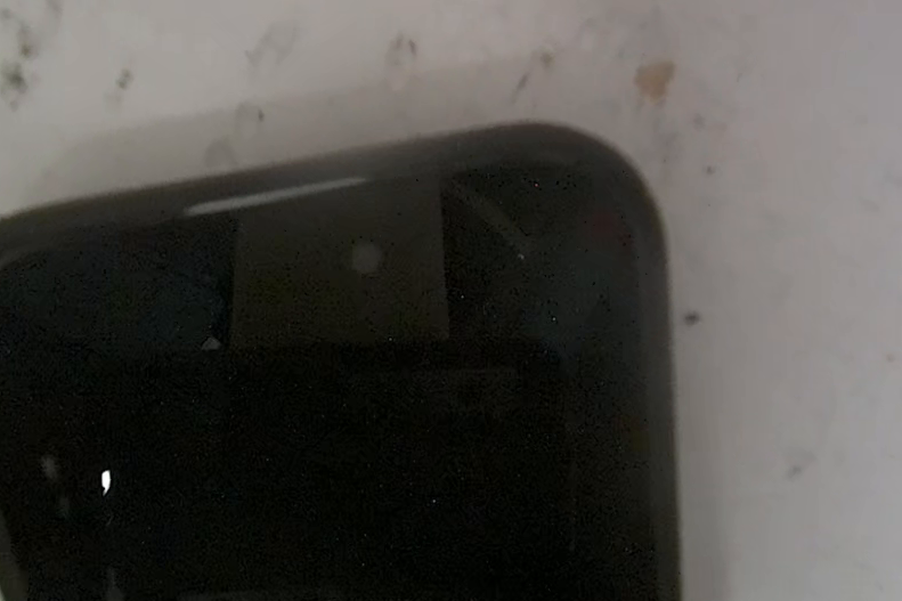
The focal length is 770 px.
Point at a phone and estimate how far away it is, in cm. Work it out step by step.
Position in the image: (306, 397)
Endpoints: (1, 592), (676, 568)
Size in the image = √((676 - 1)² + (592 - 568)²) = 675 px
Real size ≈ 7.9 cm
Depth = focal length × real size / size in the image = 770 × 7.9 / 675 = 9.0 cm
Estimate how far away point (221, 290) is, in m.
0.083
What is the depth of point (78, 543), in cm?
8.9
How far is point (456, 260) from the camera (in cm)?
8.3
